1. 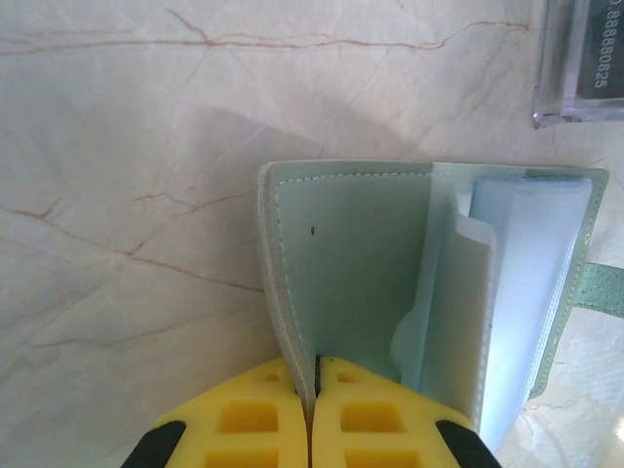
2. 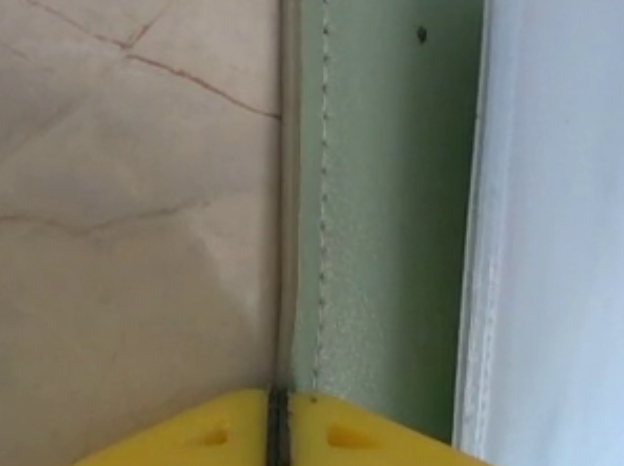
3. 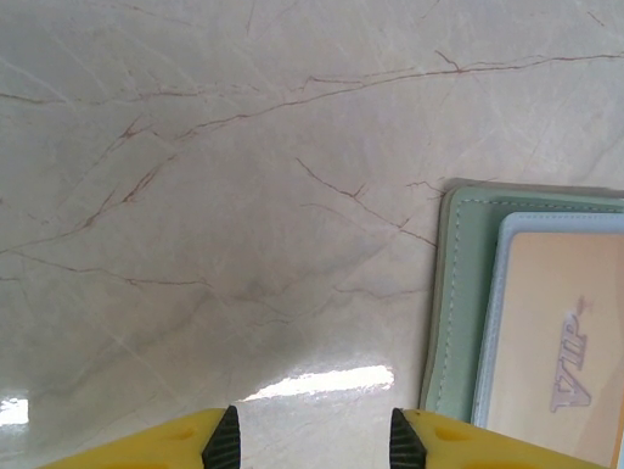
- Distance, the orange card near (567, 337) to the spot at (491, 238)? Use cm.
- 4.5 cm
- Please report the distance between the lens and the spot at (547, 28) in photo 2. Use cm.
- 8.7 cm
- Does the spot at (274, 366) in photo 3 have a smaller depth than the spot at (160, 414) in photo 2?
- no
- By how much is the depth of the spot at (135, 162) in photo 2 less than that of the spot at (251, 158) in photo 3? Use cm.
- 2.3 cm
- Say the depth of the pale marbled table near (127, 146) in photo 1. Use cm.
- 6.3 cm
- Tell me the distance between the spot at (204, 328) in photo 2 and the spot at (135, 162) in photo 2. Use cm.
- 2.1 cm
